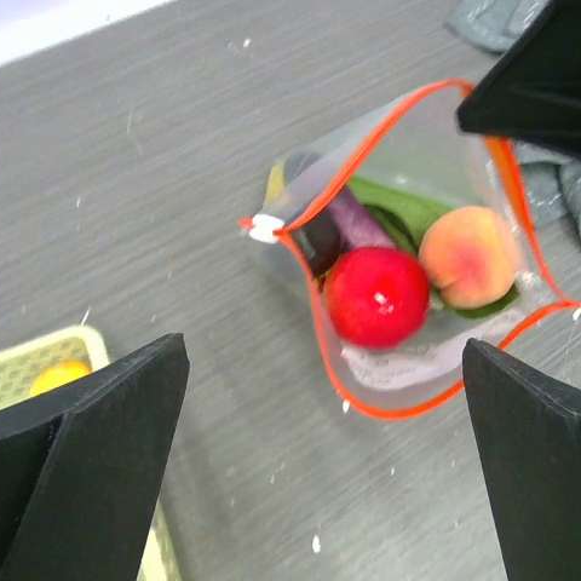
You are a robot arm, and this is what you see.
Prompt: Would cropping away the left half of this picture keep the part of the zip-top bag at pixel (393, 220) in view? Return JSON.
Response: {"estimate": "yes"}

Prompt: To centre the zip-top bag at pixel (393, 220) by extending the frame, which side should I extend, left or right? Return JSON.
Response: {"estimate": "right"}

